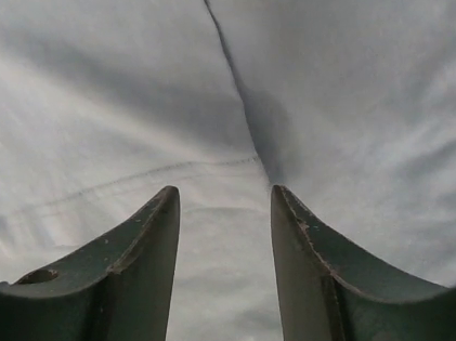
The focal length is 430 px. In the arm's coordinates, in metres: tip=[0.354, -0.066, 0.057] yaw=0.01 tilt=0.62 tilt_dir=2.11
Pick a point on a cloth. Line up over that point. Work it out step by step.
Cloth: at (67, 80)
Going straight down, the gripper lands at: (257, 152)
Offset right in the image ~ -0.092 m
Offset up in the image ~ 0.025 m
Image right, in the arm's axes = (cos(yaw), sin(yaw)) = (cos(0.01), sin(0.01)) = (1.000, 0.010)
Image up, in the arm's axes = (-sin(yaw), cos(yaw)) = (-0.010, 1.000)
Move = offset right * image right + offset up * image up = -0.092 * (1.000, 0.010) + 0.025 * (-0.010, 1.000) = (-0.092, 0.024) m
Target = tip + move = (0.354, -0.066) + (-0.092, 0.024) = (0.262, -0.042) m
Length of the move = sqrt((-0.092)**2 + 0.024**2) = 0.095 m
Lined up already (within 0.02 m)? 0.095 >= 0.02, so no
